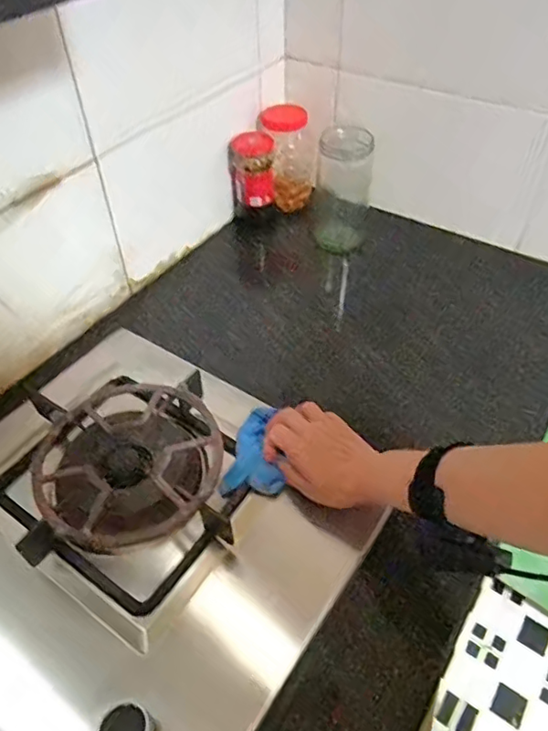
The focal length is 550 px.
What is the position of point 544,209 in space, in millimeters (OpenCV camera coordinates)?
(431, -248, 879)

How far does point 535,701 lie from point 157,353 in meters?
1.006

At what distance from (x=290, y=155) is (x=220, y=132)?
4.89 inches

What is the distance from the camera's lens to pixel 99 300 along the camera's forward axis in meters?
0.754

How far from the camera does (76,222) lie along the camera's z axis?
0.674 m

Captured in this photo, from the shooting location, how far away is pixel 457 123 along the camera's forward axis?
84.1 cm

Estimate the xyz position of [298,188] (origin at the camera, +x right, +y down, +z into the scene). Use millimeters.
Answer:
(40, -294, 921)

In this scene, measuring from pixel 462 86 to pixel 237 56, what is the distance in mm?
334

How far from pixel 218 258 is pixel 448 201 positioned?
0.423 meters

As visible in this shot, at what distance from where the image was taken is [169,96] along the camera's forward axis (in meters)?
0.849

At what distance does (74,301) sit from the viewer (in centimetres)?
71.9

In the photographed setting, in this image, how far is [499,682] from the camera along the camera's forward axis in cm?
109.7

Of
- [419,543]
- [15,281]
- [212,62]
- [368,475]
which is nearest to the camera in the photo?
[368,475]

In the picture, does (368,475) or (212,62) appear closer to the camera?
(368,475)

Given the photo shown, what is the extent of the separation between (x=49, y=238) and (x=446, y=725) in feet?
3.607

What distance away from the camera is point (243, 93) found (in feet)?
2.882

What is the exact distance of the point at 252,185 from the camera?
0.859m

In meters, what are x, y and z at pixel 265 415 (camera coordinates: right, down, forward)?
(-0.010, 0.055, 0.607)

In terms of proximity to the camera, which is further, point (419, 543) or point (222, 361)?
point (222, 361)

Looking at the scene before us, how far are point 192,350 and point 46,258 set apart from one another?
31.1 cm

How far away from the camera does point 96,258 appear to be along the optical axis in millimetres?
723

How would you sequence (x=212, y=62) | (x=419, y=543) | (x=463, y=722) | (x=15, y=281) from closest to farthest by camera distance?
(x=419, y=543), (x=15, y=281), (x=212, y=62), (x=463, y=722)

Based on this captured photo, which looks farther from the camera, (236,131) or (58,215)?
(236,131)
